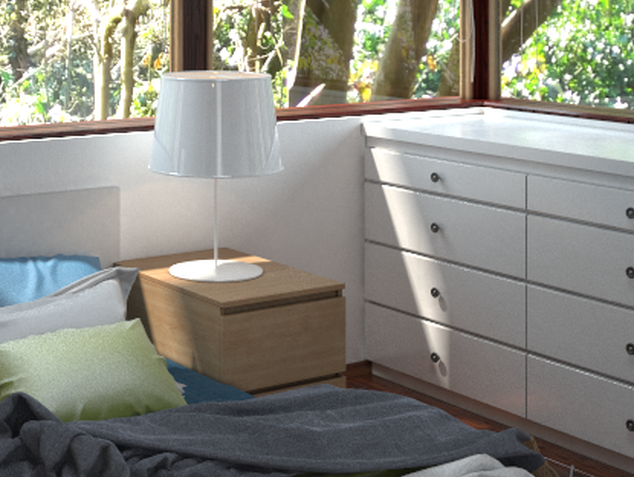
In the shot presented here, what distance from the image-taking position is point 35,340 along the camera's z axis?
3.30m

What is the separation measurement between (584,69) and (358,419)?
2216 mm

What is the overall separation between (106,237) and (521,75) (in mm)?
1818

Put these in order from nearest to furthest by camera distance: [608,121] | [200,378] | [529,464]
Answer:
[529,464]
[200,378]
[608,121]

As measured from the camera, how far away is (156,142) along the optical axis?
3.90 m

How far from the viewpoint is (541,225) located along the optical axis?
163 inches

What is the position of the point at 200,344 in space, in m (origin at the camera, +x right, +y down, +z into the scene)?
(-0.32, 0.29, 3.81)

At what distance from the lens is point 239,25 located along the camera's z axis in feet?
14.8

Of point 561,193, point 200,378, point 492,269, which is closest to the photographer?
point 200,378

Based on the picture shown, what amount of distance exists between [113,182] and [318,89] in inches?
37.9

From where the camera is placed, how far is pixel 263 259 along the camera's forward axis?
4254 millimetres

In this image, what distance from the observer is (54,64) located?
411 cm

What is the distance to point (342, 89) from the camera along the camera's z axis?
15.9 ft

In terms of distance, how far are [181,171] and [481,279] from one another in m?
1.09

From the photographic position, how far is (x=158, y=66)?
4.34 metres

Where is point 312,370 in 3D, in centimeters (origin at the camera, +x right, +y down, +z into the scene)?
(-2, 36, 393)

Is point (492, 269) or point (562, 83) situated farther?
point (562, 83)

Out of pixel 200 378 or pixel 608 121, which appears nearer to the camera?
pixel 200 378

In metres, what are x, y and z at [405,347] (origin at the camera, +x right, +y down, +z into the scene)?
(0.29, 0.35, 4.70)

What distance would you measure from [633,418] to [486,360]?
0.56 metres

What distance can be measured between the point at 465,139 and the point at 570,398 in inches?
32.6

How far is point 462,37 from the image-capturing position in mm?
5171

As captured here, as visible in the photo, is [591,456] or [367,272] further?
[367,272]
